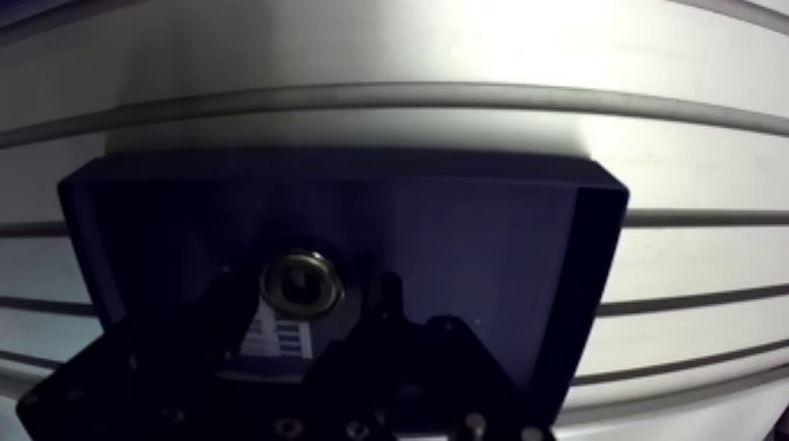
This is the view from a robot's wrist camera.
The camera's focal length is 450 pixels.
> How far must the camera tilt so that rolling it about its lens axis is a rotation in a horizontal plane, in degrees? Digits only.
26
